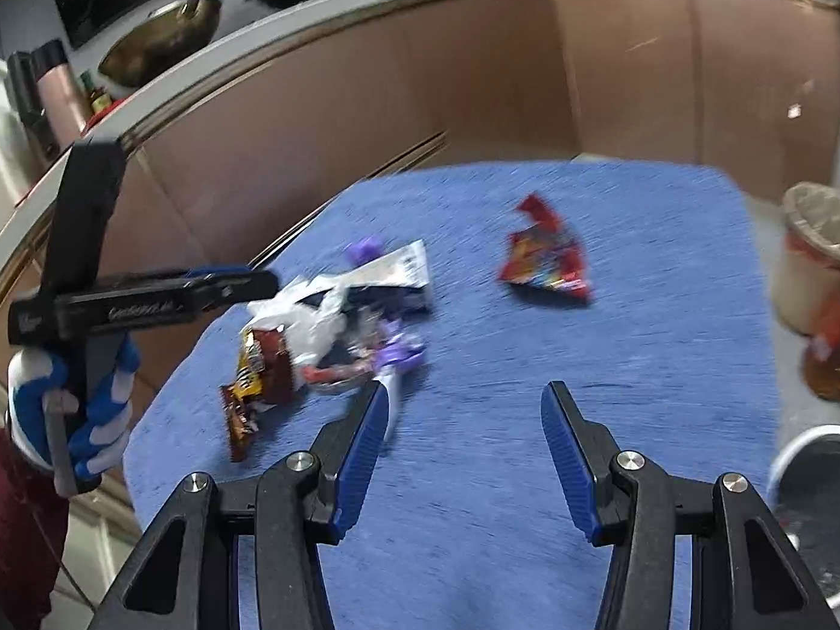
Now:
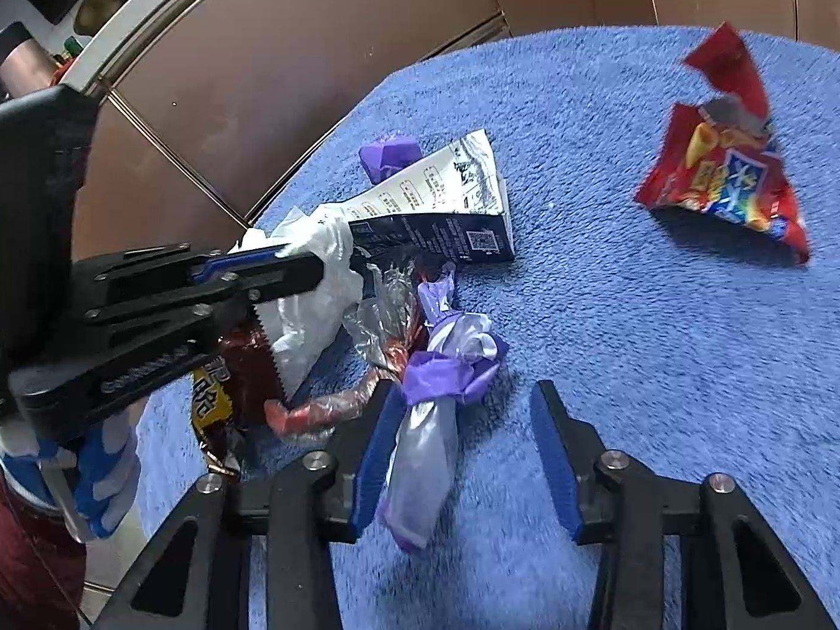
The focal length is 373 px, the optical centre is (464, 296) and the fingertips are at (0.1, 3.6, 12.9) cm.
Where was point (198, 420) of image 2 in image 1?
[239, 391]
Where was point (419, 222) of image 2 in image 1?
[381, 290]
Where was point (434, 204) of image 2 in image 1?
[389, 280]
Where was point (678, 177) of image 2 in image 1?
[516, 266]
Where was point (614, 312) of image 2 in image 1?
[481, 334]
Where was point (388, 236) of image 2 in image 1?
[363, 297]
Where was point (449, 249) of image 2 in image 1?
[397, 304]
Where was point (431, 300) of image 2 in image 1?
[387, 327]
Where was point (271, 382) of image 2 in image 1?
[287, 376]
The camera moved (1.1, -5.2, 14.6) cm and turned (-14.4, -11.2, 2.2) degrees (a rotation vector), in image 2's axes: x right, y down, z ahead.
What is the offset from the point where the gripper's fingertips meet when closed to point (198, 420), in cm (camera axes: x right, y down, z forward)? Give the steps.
In image 1: (239, 391)
Lens distortion: too large to triangulate
Depth by eye ≈ 14.4 cm
Right of the camera ≈ -13.4 cm
Down from the camera ≈ 6.2 cm
From the fingertips = (right, down, depth) - fingertips = (-13.4, 6.2, 14.4) - (0.1, 3.6, 12.9) = (-13.5, 2.6, 1.5) cm
Between the fingers? no
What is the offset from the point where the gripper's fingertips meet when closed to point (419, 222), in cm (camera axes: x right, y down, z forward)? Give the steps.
In image 1: (381, 290)
Lens distortion: too large to triangulate
Depth by eye ≈ 16.4 cm
Right of the camera = (x - centre x) · depth / focal length = (419 - 464) · 16.4 / 373 = -2.0 cm
Down from the camera = (y - centre y) · depth / focal length = (222 - 296) · 16.4 / 373 = -3.3 cm
From the fingertips = (right, down, depth) - fingertips = (-2.0, -3.3, 16.4) - (0.1, 3.6, 12.9) = (-2.1, -6.9, 3.5) cm
Between the fingers? no
